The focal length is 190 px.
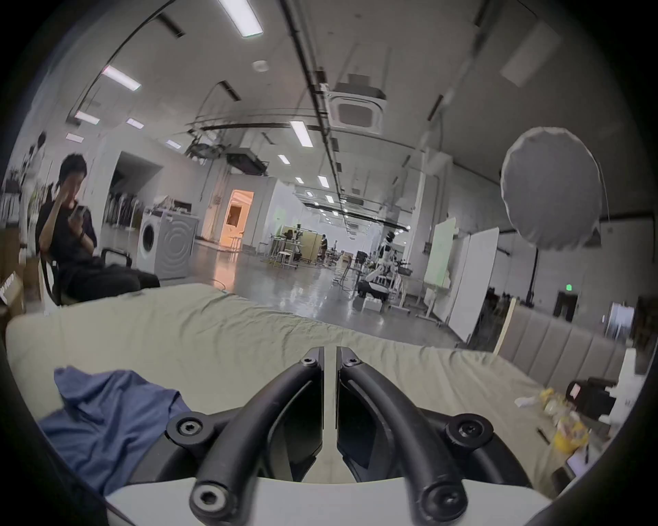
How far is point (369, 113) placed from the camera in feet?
8.522

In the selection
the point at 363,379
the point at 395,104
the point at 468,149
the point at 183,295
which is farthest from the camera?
the point at 468,149

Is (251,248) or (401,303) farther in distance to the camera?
(251,248)

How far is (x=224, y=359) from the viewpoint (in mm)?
449

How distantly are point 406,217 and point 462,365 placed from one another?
734.8 centimetres

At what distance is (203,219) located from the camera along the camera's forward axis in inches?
241.60

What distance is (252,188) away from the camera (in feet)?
22.104

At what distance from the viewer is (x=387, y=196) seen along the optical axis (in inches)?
293.73

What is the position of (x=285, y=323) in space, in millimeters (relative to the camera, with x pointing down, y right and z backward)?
(265, -197, -834)

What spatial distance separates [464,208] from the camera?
610.9 centimetres

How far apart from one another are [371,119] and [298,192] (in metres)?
5.515

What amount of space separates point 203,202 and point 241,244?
2236 mm

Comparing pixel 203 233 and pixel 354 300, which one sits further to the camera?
pixel 203 233

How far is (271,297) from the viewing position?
2901mm

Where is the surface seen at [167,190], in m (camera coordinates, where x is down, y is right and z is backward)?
(-2.513, -5.515, -4.830)

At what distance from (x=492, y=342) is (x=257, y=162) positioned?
8376 millimetres

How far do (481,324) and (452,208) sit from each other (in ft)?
15.602

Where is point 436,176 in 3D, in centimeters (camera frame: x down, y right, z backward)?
(-292.2, 356.5, -547.9)

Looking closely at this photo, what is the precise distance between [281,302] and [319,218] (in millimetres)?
5476

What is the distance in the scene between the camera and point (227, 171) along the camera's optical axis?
21.410 ft

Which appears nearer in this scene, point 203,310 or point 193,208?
point 203,310

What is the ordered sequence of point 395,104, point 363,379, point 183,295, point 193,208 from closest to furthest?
point 363,379
point 183,295
point 395,104
point 193,208

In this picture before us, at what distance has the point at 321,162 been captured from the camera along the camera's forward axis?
6846 mm
